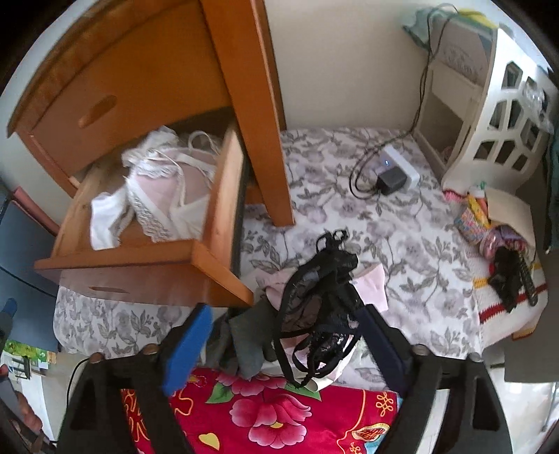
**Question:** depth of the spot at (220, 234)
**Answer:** 7.6 inches.

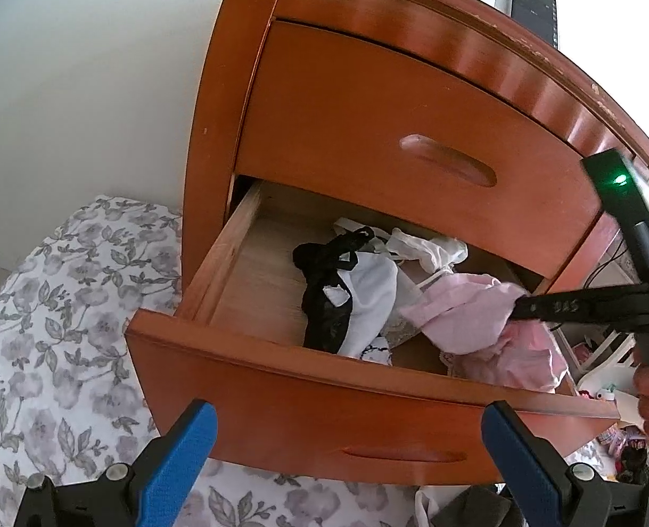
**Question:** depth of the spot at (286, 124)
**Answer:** 10.4 inches.

